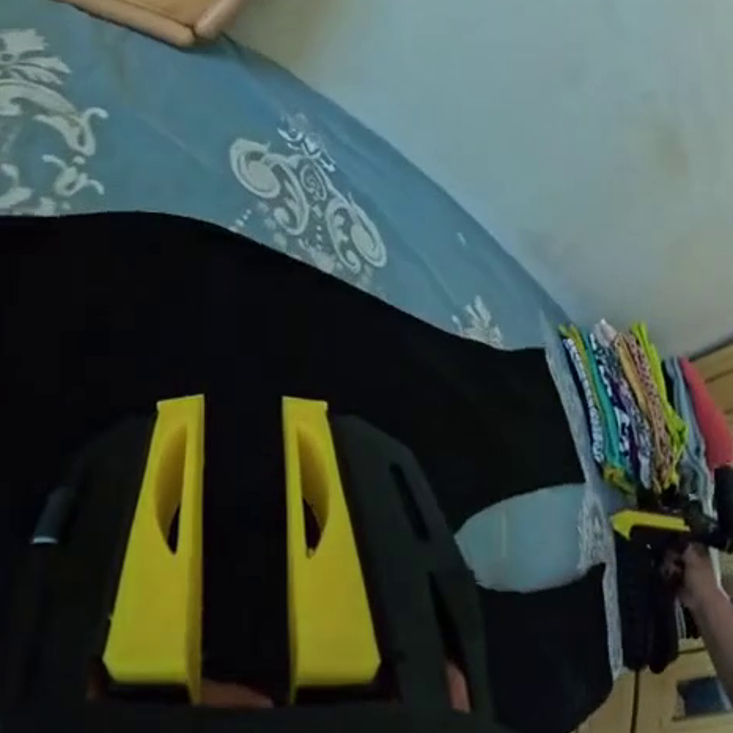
### I'd like to know which is nearer the camera: the spot at pixel (x=612, y=293) or the spot at pixel (x=335, y=291).
The spot at pixel (x=335, y=291)

### Please tell me the depth of the spot at pixel (x=263, y=214) as seen from the camera. No need to be exact.
491 mm

### Estimate the distance that separates the spot at pixel (x=263, y=214) and the spot at pixel (x=540, y=257). No need to be exact.
1011 mm

